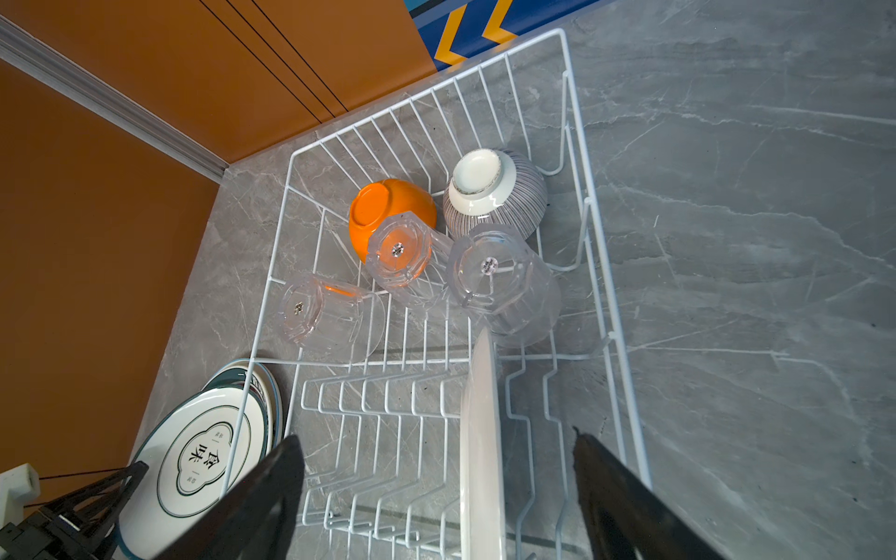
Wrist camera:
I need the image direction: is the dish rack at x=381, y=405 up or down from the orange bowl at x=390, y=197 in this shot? down
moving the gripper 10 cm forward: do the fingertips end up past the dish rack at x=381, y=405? no
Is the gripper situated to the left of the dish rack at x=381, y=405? no
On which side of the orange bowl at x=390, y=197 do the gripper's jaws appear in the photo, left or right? right
